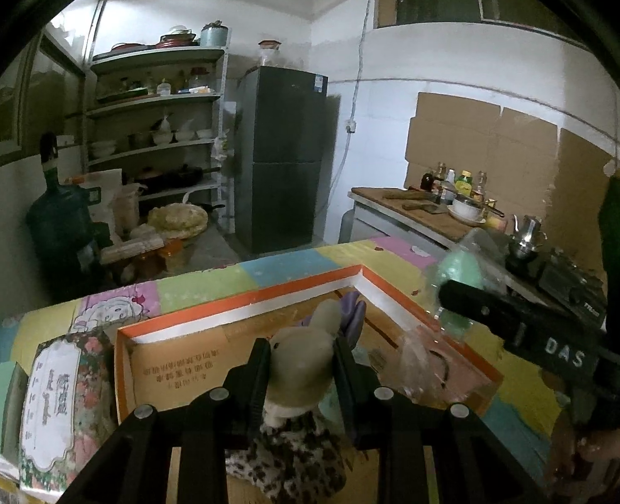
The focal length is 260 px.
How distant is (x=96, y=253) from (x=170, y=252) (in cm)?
29.0

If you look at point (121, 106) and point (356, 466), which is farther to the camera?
point (121, 106)

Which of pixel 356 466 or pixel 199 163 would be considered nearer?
pixel 356 466

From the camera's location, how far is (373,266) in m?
0.399

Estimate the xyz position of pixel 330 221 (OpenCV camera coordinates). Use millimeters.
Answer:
(180, -275, 2277)

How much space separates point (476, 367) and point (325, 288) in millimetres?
196

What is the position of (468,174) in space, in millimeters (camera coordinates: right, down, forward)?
(829, -428, 1112)

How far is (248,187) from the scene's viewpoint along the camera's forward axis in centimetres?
179.4

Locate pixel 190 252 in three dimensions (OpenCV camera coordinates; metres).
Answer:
(-0.474, -0.006, 0.938)

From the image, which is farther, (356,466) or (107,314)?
(107,314)

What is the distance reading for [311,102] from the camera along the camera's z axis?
1.645 metres

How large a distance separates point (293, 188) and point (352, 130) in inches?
26.02

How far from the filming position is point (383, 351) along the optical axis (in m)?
0.233

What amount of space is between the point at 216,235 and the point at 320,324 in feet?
3.500

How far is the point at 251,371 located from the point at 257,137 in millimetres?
1752

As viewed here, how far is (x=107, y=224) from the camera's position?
88.5cm

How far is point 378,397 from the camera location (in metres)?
0.067

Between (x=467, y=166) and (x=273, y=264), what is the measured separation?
128.2 centimetres

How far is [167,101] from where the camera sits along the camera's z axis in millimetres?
1344

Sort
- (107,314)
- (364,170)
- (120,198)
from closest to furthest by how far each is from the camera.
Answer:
1. (107,314)
2. (120,198)
3. (364,170)

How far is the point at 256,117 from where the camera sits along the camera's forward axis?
1.518 m

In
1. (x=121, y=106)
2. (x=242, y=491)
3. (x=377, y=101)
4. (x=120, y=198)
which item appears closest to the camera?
(x=242, y=491)

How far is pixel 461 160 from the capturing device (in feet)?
3.790
